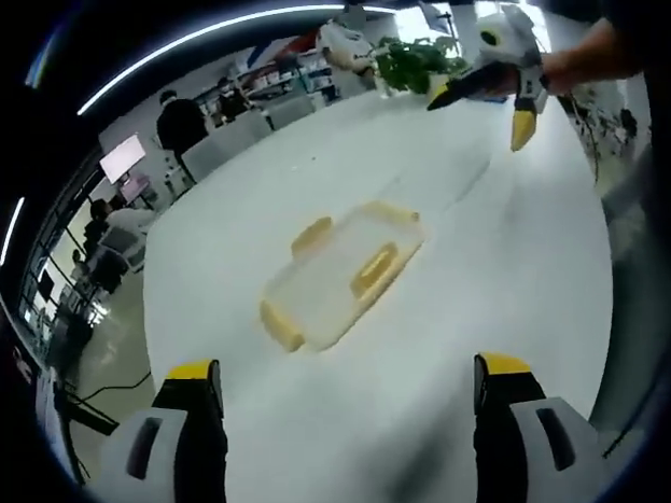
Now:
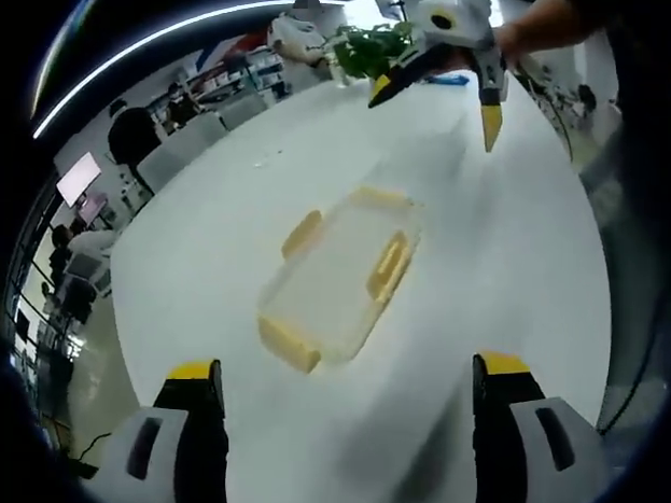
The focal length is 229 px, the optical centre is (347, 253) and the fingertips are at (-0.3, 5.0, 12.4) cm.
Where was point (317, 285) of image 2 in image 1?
[315, 282]
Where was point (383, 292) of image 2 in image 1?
[368, 293]
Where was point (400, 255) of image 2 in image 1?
[389, 263]
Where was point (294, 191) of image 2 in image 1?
[317, 196]
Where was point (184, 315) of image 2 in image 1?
[202, 293]
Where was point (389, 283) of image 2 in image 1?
[375, 286]
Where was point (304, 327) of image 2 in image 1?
[296, 315]
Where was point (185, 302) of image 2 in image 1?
[205, 282]
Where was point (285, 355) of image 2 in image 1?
[276, 336]
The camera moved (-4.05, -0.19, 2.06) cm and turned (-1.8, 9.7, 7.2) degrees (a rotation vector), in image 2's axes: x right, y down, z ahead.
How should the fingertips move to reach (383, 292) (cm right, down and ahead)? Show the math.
Same point in image 1: (368, 293)
Lens distortion: small
Corrected for the turn = (368, 293) rotated by (1.8, -9.7, -7.2) degrees = (334, 285)
Disparity in x = 334 − 383 = -49 px
Pixels from centre = 334 − 347 = -13 px
Depth = (focal length × move right − pixels from centre × move ahead) / disparity = (229 × (-4.05) − (-13) × 2.06) / (-49) = (-927.45 − (-26.78)) / (-49) = -900.67 / (-49) = 18.4 cm
Right of the camera = (x − centre x) × depth / focal length = (383 − 347) × 18.4 / 229 = 2.9 cm
Down from the camera = (y − centre y) × depth / focal length = (292 − 253) × 18.4 / 229 = 3.1 cm
From the fingertips = (right, down, depth) − fingertips = (2.9, 3.1, 18.4) − (-0.3, 5.0, 12.4) = (3.2, -1.9, 6.0) cm
If I closed now, would that point be between the fingertips? no
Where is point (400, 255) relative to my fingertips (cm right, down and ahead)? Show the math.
Same point in image 1: (389, 263)
Lens distortion: small
Corrected for the turn = (389, 263) rotated by (1.8, -9.7, -7.2) degrees = (350, 253)
Disparity in x = 350 − 400 = -50 px
Pixels from centre = 350 − 347 = 3 px
Depth = (focal length × move right − pixels from centre × move ahead) / disparity = (229 × (-4.05) − 3 × 2.06) / (-50) = (-927.45 − 6.18) / (-50) = -933.63 / (-50) = 18.7 cm
Right of the camera = (x − centre x) × depth / focal length = (400 − 347) × 18.7 / 229 = 4.3 cm
Down from the camera = (y − centre y) × depth / focal length = (255 − 253) × 18.7 / 229 = 0.2 cm
From the fingertips = (right, down, depth) − fingertips = (4.3, 0.2, 18.7) − (-0.3, 5.0, 12.4) = (4.6, -4.8, 6.3) cm
If I closed now, would that point be between the fingertips? no
